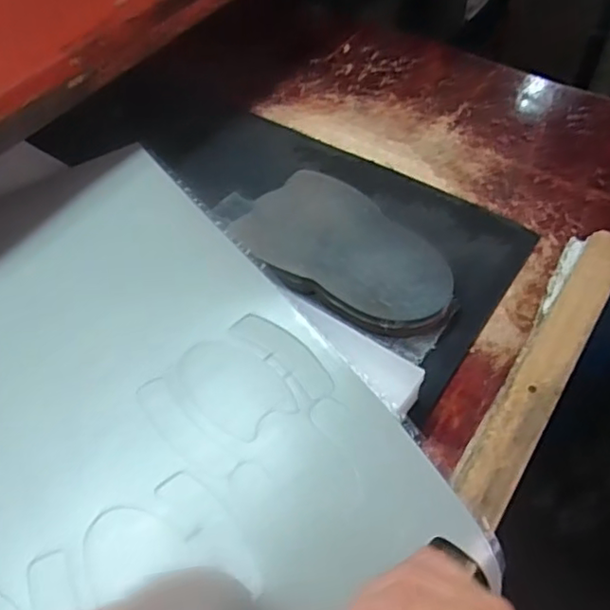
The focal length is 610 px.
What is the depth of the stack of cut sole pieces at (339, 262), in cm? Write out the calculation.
Opposite edges: (264, 194), (441, 324)
True span ≈ 18.1 cm
Span in the image = √((441 − 264)² + (324 − 194)²) = 220 px
Distance from the camera = focal length × true span ÷ span in the image = 610 × 18.1 ÷ 220 = 50.2 cm
